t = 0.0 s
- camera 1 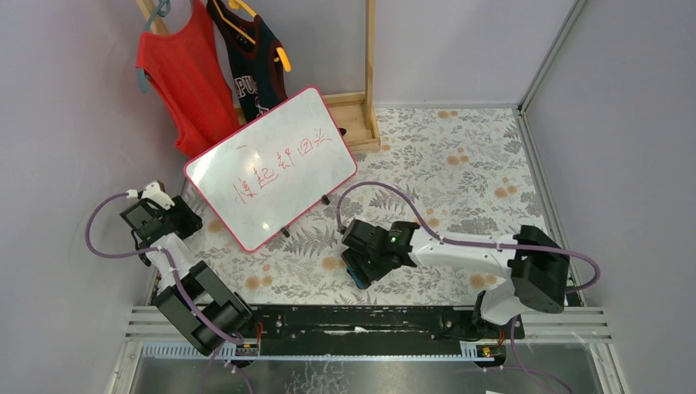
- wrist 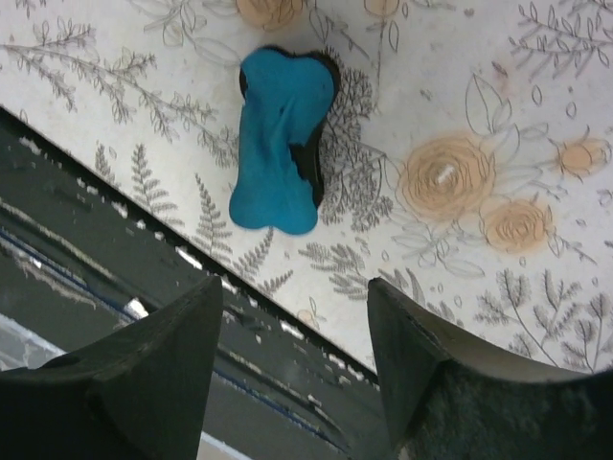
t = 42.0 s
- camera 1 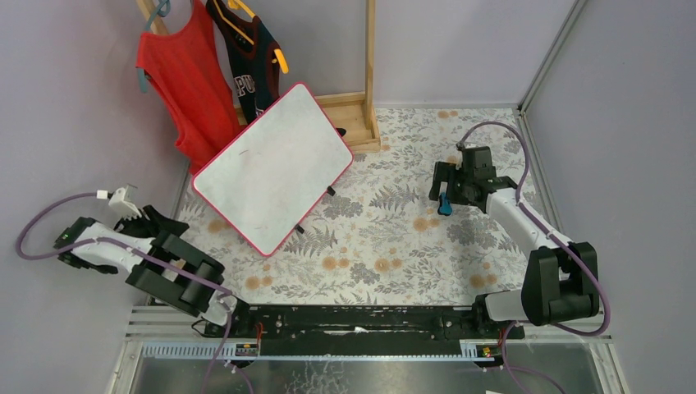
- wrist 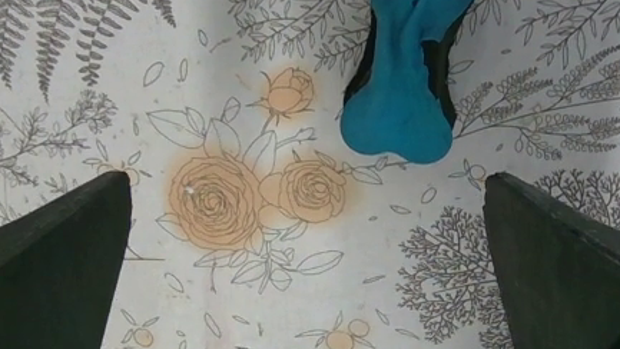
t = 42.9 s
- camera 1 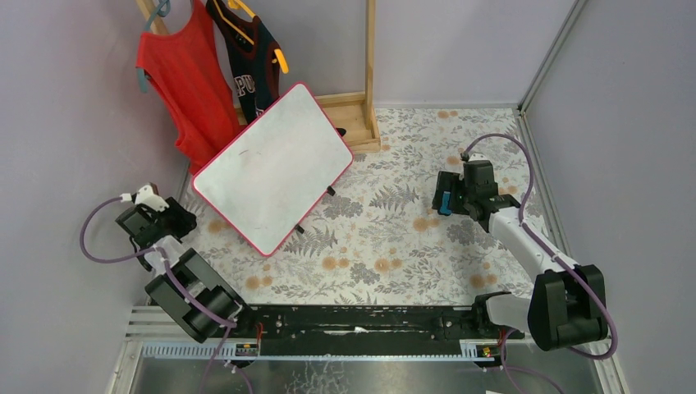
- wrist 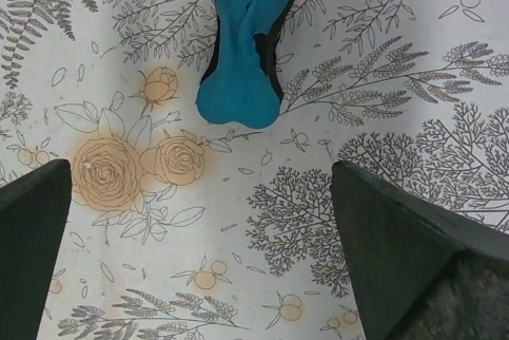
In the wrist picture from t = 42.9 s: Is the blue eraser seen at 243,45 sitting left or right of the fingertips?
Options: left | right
right
